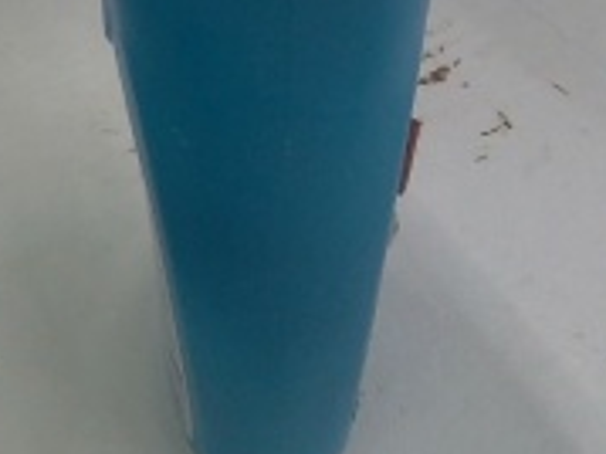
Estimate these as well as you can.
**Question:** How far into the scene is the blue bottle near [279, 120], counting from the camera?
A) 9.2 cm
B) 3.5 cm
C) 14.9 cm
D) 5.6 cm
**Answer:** A

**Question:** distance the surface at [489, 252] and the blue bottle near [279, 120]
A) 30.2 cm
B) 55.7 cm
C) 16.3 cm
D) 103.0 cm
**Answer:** C

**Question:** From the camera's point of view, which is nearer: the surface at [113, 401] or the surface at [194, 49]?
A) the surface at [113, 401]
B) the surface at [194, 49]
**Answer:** B

